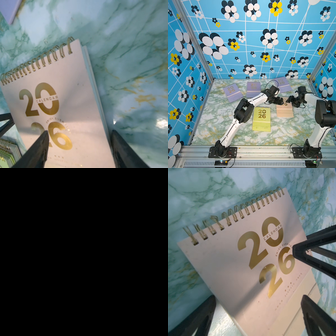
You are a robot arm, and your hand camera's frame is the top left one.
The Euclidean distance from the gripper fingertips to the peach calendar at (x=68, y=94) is 4.0 cm.
